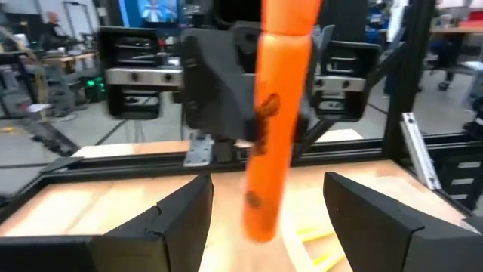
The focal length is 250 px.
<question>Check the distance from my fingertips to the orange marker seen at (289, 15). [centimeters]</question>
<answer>7</answer>
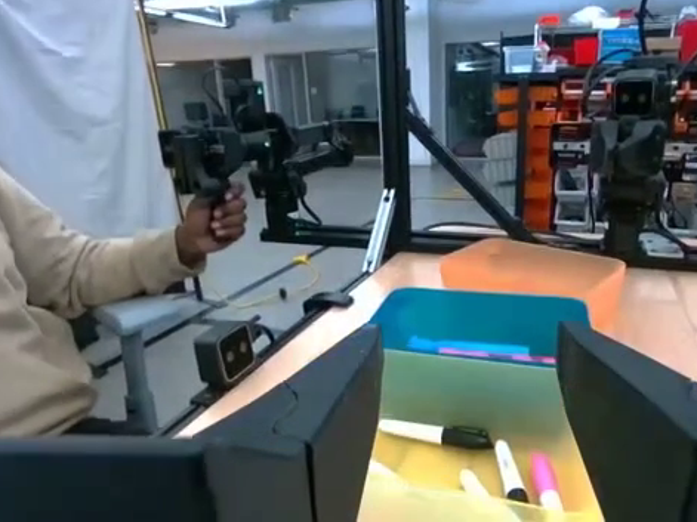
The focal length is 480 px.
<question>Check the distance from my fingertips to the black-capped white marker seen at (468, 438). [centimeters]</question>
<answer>25</answer>
